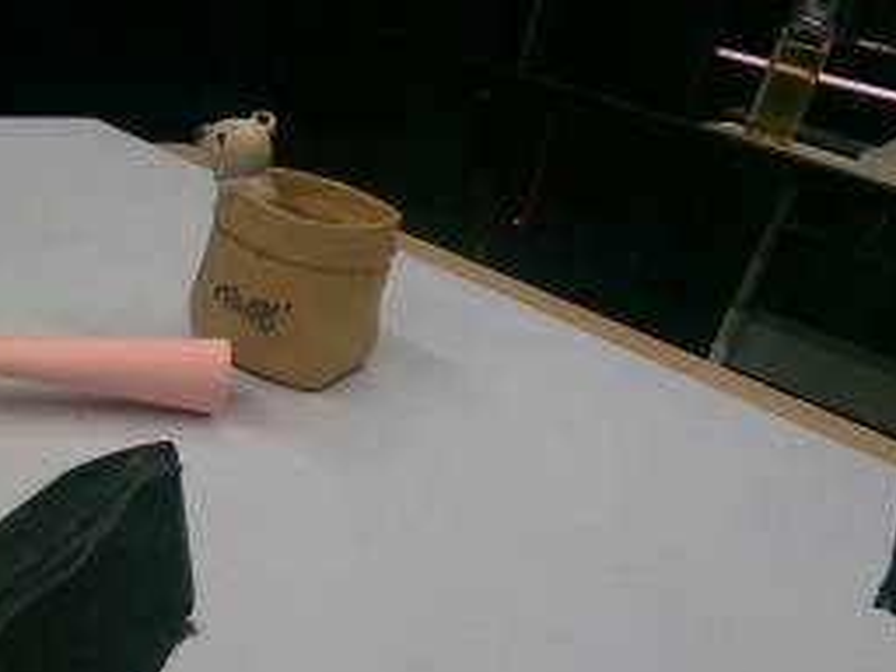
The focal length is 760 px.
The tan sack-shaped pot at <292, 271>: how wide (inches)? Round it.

3

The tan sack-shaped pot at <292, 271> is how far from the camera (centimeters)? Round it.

31

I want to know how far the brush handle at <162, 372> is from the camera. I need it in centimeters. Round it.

28

